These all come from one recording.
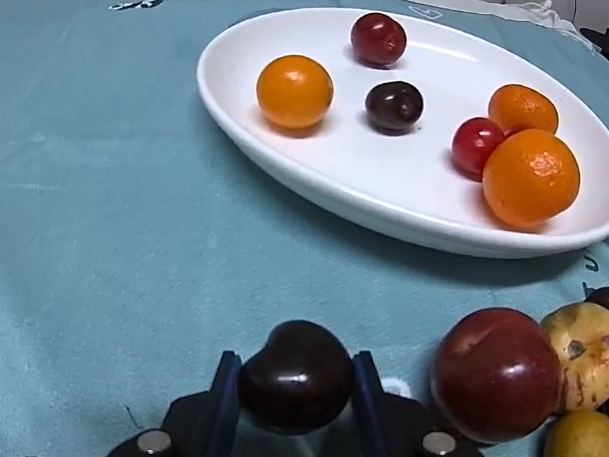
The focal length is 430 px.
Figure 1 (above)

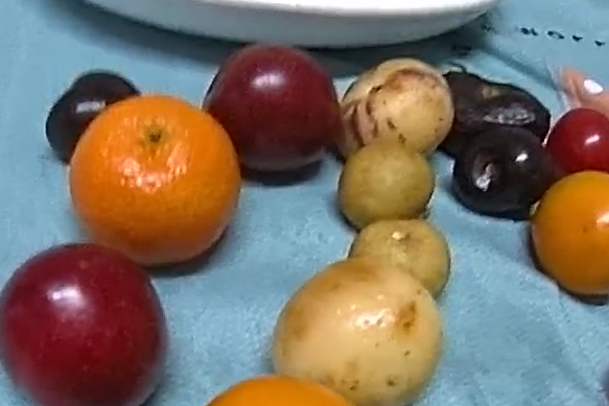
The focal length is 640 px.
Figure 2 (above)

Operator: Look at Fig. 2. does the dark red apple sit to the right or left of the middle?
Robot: left
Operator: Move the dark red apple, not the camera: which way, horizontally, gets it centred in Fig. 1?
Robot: left
